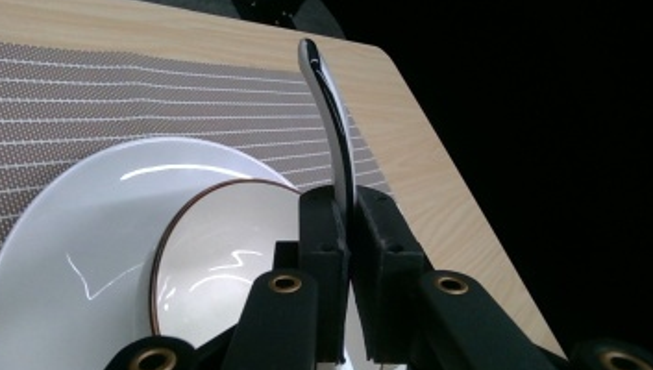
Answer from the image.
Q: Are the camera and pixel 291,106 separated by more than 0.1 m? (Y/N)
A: Y.
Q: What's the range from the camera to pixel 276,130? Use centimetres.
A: 33 cm.
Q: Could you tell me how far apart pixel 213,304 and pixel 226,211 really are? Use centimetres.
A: 5 cm.
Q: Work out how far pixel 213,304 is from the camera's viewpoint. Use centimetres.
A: 20 cm.
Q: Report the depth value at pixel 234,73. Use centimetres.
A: 32 cm.
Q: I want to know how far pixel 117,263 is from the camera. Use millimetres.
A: 190 mm.
